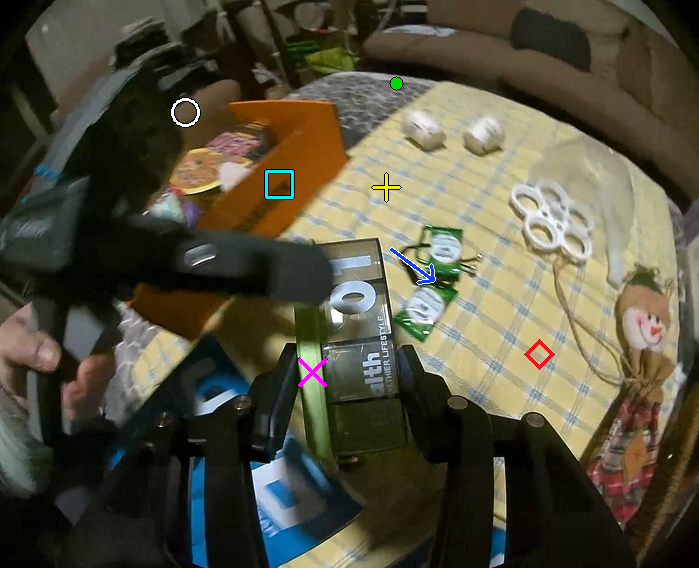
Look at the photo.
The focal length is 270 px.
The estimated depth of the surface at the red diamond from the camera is 7 inches.
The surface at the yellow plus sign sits 12 inches from the camera.
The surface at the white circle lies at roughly 28 inches from the camera.
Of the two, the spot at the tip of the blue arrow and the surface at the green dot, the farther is the surface at the green dot.
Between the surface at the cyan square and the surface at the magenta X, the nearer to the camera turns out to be the surface at the magenta X.
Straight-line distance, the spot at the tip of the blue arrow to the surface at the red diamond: 5 inches.
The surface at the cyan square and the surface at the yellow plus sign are 5 inches apart.
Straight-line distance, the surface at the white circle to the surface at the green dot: 30 inches.
